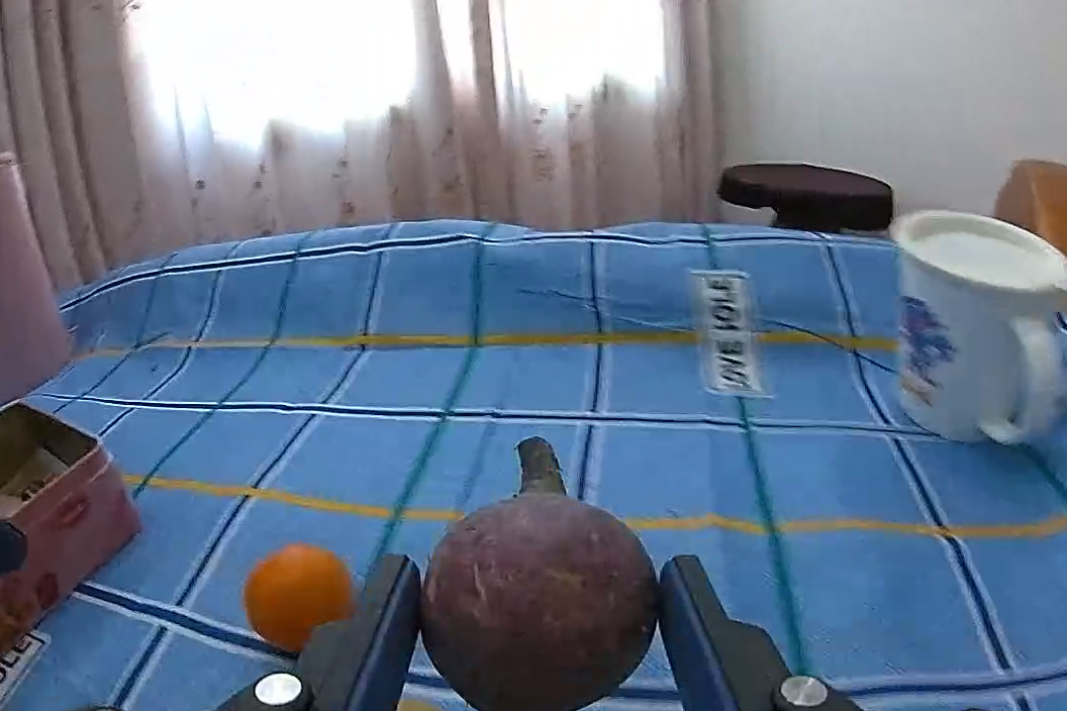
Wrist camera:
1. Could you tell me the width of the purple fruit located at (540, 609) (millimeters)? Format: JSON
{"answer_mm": 44}
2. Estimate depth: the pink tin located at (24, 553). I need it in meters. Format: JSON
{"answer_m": 0.151}
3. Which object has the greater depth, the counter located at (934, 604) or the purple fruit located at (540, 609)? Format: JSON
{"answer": "counter"}
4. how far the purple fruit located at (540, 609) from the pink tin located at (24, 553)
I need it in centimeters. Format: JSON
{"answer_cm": 17.8}
